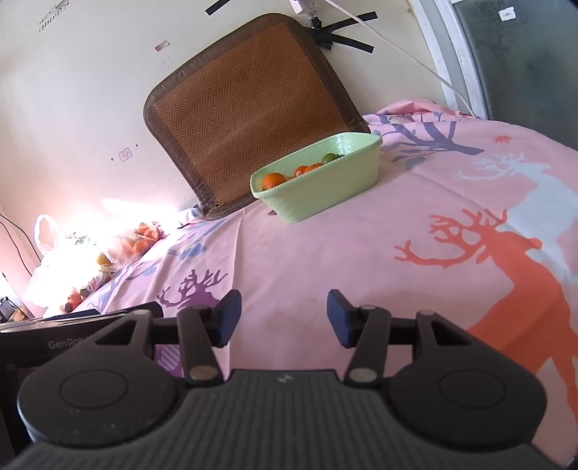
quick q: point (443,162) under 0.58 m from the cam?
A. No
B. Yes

B

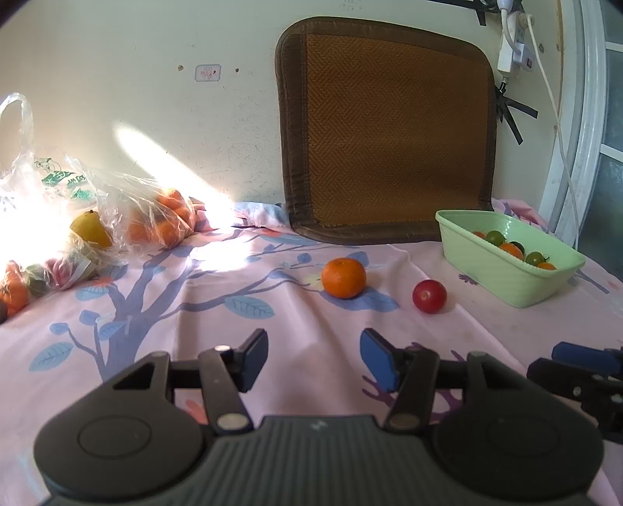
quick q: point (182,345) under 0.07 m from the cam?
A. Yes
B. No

B

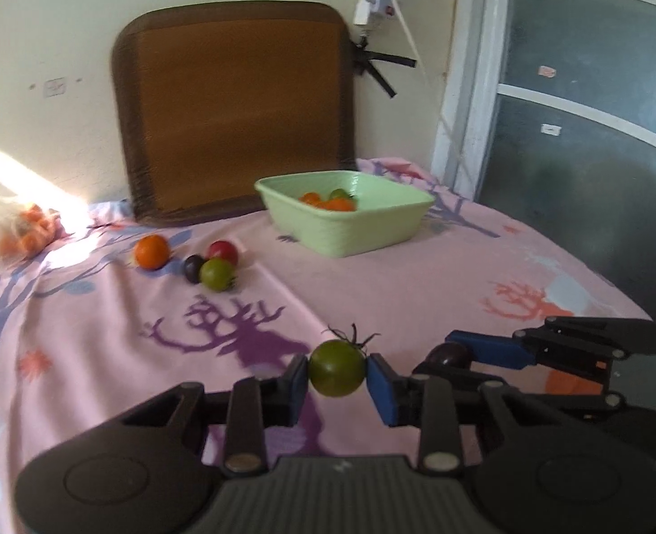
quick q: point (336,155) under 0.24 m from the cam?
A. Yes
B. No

B

